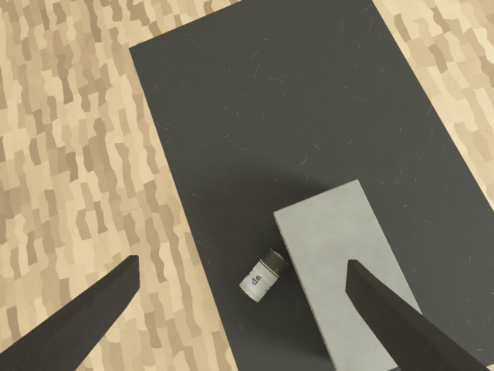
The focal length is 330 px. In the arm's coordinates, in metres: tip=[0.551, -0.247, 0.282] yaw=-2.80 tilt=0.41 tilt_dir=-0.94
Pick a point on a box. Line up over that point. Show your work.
Box: pixel (323, 267)
Going straight down, the gripper lands at: (266, 262)
Gap right in the image ≈ 0.052 m
Gap up in the image ≈ -0.002 m
Image right, in the arm's axes = (cos(yaw), sin(yaw)) = (cos(-2.80), sin(-2.80)) = (-0.942, -0.335)
Image up, in the arm's axes = (-sin(yaw), cos(yaw)) = (0.335, -0.942)
Move = gap right × image right + gap up × image up = 0.052 × (-0.942, -0.335) + (-0.002) × (0.335, -0.942) = (-0.050, -0.016) m
Target = tip + move = (0.551, -0.247) + (-0.050, -0.016) = (0.501, -0.263) m
Length of the move = √((-0.050)² + (-0.016)²) = 0.052 m
Lined up before the move (within 0.02 m)? 0.052 ≥ 0.02, so no
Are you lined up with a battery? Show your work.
Battery: pixel (264, 275)
Going straight down, the gripper lands at: (266, 262)
Gap right in the image ≈ -0.002 m
Gap up in the image ≈ -0.012 m
Image right, in the arm's axes = (cos(yaw), sin(yaw)) = (cos(-2.80), sin(-2.80)) = (-0.942, -0.335)
Image up, in the arm's axes = (-sin(yaw), cos(yaw)) = (0.335, -0.942)
Move = gap right × image right + gap up × image up = -0.002 × (-0.942, -0.335) + (-0.012) × (0.335, -0.942) = (-0.002, 0.012) m
Target = tip + move = (0.551, -0.247) + (-0.002, 0.012) = (0.549, -0.235) m
Length of the move = √((-0.002)² + 0.012²) = 0.012 m
Lined up (within 0.02 m)? 0.012 < 0.02, so yes
